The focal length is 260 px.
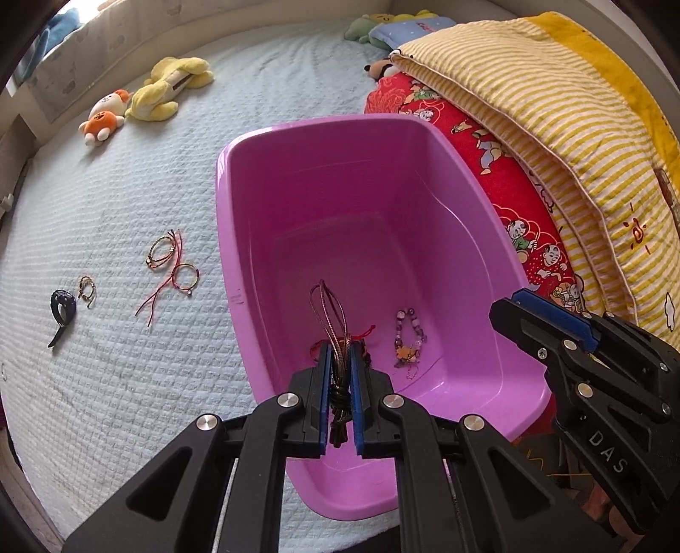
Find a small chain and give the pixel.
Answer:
(87,291)

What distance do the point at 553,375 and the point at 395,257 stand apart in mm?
339

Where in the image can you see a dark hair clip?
[63, 308]

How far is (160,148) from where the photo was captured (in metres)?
0.418

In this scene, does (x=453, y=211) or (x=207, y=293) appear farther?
(x=207, y=293)

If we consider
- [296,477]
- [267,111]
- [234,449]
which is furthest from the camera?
[267,111]

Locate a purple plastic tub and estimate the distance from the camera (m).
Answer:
(340, 178), 0.322 m

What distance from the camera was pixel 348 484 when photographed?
17.1cm

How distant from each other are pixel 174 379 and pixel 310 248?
0.286m

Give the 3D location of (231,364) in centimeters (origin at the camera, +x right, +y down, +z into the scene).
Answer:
(-15.0, 11.0, 32.6)

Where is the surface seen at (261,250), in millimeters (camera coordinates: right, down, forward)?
(-93, -40, 296)

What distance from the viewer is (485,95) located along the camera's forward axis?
0.190 meters

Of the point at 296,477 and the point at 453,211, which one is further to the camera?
the point at 453,211

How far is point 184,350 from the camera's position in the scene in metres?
0.322

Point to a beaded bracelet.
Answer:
(408, 336)

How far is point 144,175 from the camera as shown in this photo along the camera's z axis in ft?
1.298

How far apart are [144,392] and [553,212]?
57.9 cm

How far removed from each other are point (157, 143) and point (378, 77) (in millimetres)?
584

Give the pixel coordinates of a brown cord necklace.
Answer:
(335, 323)

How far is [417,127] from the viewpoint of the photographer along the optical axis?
10.20 inches

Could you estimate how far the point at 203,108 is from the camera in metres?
0.464

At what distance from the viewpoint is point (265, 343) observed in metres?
0.189
